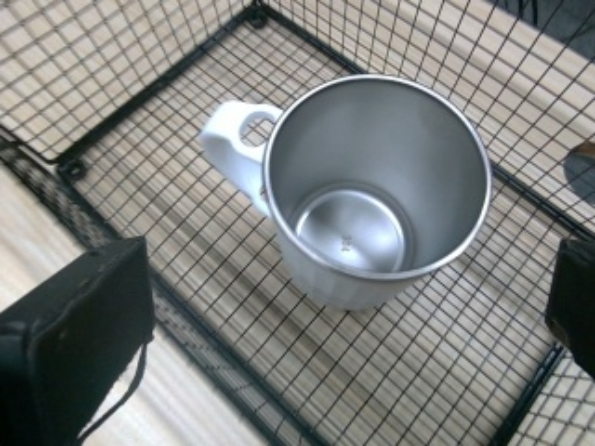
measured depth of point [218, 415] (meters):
0.23
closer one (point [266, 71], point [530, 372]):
point [530, 372]
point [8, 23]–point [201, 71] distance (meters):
0.17
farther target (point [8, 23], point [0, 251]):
point [8, 23]
